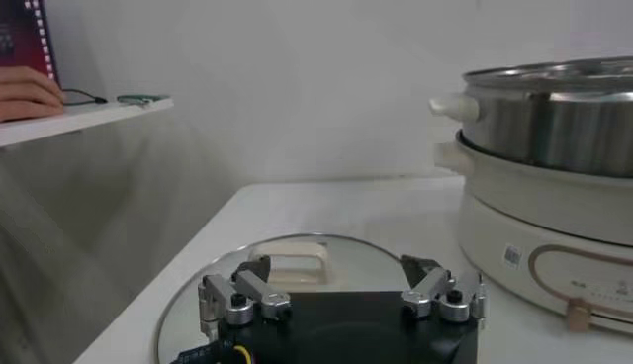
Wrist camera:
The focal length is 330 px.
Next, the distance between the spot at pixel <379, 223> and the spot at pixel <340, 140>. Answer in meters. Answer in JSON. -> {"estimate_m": 0.239}
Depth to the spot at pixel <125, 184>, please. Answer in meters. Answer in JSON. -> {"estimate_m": 0.787}
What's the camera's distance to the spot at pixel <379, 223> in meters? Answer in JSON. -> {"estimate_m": 0.518}
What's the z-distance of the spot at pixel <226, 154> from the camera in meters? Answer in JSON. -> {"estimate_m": 0.735}
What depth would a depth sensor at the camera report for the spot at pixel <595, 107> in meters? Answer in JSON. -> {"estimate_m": 0.234}
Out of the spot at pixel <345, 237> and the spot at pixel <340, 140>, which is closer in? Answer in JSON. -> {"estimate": "spot at pixel <345, 237>"}
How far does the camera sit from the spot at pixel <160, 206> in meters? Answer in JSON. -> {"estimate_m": 0.795}
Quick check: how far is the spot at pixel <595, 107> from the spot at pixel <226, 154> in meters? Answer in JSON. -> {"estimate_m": 0.648}
